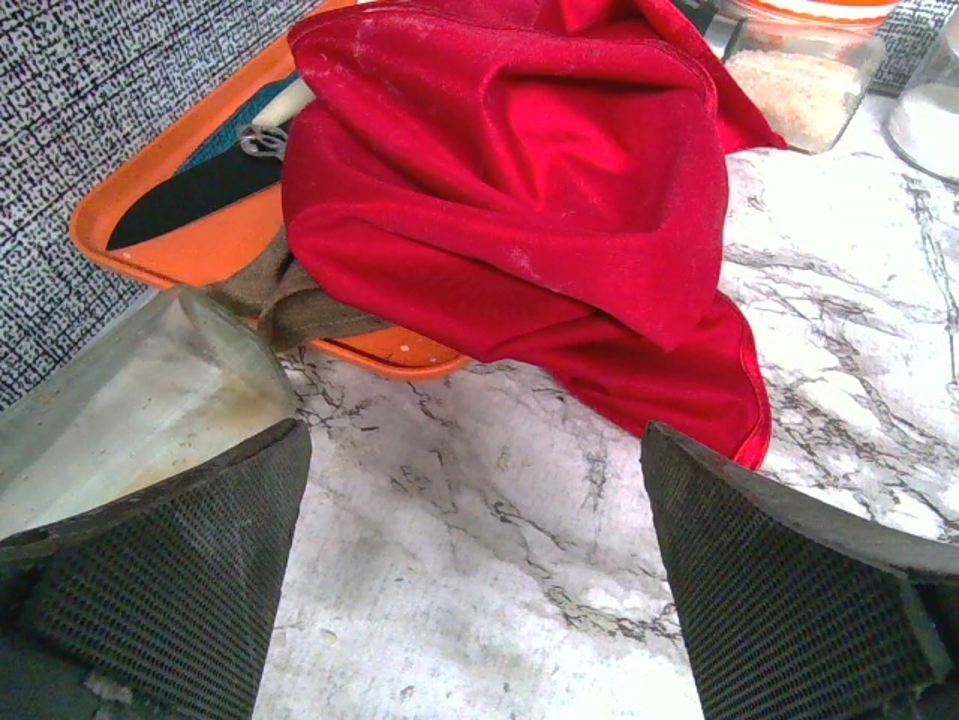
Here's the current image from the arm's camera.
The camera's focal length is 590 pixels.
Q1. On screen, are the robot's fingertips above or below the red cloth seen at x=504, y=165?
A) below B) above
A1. A

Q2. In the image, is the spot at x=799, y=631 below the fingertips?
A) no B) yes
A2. B

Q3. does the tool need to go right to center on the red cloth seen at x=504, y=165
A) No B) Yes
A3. B

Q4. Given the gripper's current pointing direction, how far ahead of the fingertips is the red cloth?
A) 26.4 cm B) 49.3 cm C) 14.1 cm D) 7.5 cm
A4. C

